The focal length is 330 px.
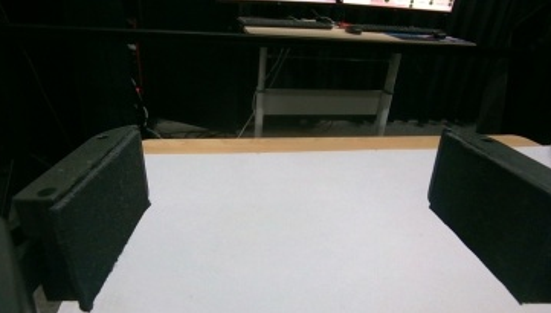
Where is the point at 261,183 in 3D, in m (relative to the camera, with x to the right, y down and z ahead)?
(-0.019, 0.036, 0.437)

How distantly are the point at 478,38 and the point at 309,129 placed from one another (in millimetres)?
1284

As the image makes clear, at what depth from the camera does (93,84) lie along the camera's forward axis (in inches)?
53.49

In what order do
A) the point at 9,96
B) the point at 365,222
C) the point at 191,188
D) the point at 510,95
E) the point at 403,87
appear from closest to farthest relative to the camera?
the point at 365,222, the point at 191,188, the point at 9,96, the point at 510,95, the point at 403,87

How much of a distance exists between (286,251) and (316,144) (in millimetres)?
305

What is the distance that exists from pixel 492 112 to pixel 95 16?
1.753 metres

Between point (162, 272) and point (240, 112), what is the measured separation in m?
1.969

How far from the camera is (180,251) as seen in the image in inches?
12.38

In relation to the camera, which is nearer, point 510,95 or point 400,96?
point 510,95

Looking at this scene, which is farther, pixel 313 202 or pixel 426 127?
pixel 426 127

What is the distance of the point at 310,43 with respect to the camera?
1212 mm

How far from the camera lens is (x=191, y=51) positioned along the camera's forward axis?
6.527ft

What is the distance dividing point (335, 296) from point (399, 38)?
4.649 ft

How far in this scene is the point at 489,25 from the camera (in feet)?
7.435

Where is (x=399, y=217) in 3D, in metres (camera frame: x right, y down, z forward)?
(0.145, 0.072, 0.395)

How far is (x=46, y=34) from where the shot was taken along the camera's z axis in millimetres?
1035

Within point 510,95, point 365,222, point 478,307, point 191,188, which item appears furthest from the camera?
point 510,95

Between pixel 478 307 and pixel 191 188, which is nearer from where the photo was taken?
pixel 478 307

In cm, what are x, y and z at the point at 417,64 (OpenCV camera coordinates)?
(104.9, -67.9, 248.3)

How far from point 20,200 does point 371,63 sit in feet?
8.017

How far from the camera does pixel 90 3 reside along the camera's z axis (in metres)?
1.270

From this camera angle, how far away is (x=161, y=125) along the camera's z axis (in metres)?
2.193

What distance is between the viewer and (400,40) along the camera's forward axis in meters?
1.421
